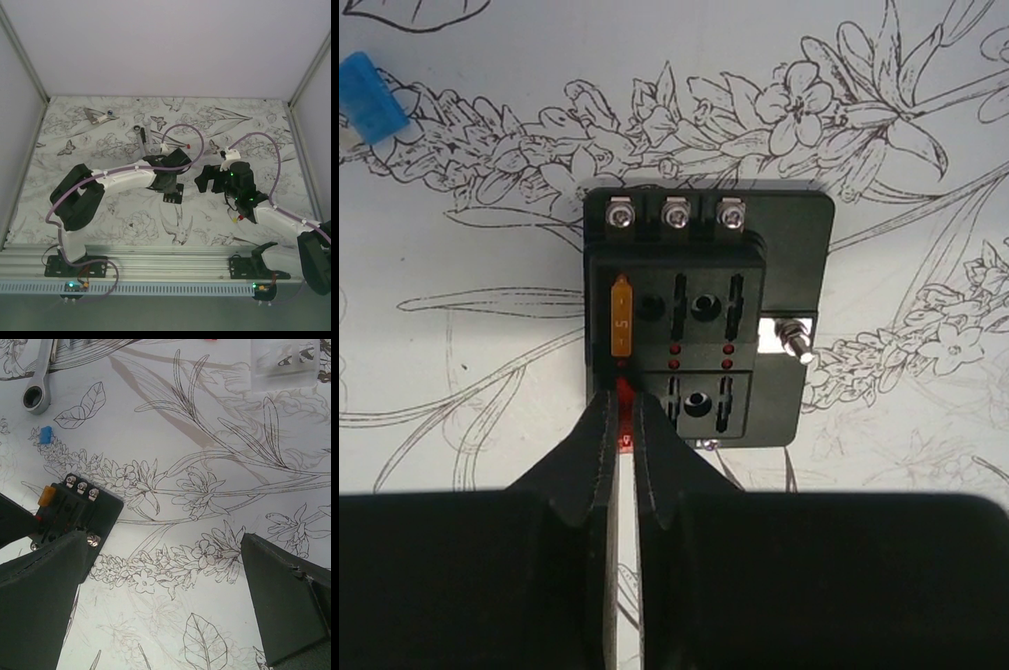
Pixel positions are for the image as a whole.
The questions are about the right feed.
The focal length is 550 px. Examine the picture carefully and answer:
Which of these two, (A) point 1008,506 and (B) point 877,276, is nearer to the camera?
(B) point 877,276

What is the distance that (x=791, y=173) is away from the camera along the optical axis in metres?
0.16

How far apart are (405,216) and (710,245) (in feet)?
0.28

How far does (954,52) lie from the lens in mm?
149

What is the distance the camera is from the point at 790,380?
0.577 feet

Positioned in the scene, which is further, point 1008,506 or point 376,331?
point 1008,506

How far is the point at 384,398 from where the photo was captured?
0.17 m

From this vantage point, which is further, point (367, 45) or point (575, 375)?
point (575, 375)

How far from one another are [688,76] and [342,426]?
0.15 m

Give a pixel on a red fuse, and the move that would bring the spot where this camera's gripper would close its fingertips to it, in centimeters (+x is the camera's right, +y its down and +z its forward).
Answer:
(626, 405), offset (0.6, -0.2, -2.0)

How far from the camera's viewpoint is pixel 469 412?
0.572ft

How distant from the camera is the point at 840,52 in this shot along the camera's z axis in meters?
0.14

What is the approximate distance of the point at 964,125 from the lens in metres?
0.16

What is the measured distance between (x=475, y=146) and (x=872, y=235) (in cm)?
11.7

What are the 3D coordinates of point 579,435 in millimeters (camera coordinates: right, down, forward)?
(-19, 20, 107)

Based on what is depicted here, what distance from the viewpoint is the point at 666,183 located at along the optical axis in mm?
153

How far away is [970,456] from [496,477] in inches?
6.84

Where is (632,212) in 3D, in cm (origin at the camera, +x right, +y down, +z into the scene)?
(-1.1, -3.3, 14.7)
